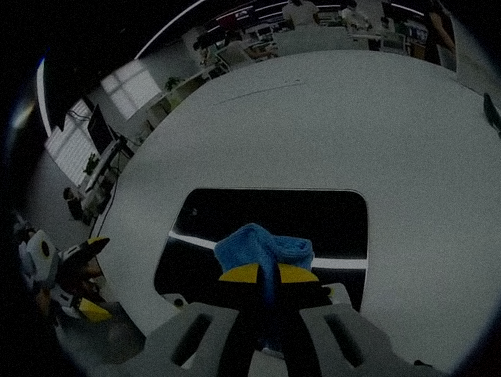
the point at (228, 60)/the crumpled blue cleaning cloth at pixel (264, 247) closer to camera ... the crumpled blue cleaning cloth at pixel (264, 247)
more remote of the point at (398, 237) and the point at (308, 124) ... the point at (308, 124)
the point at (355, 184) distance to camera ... 0.154 m
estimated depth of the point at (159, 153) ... 0.426 m
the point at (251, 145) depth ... 0.257 m
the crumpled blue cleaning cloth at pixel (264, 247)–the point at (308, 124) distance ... 0.209 m
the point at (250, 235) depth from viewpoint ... 0.122 m
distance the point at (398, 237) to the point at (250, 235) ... 0.134 m
